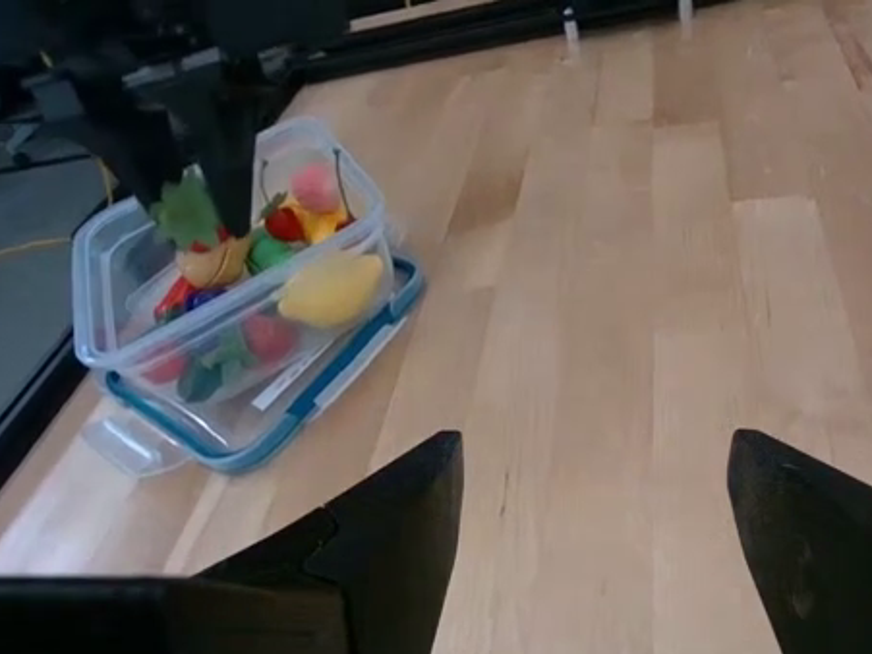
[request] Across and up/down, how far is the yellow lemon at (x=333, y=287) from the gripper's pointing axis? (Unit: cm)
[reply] Left: 11.7 cm; down: 2.6 cm
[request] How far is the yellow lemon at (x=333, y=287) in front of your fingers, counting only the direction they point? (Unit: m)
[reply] 0.232 m
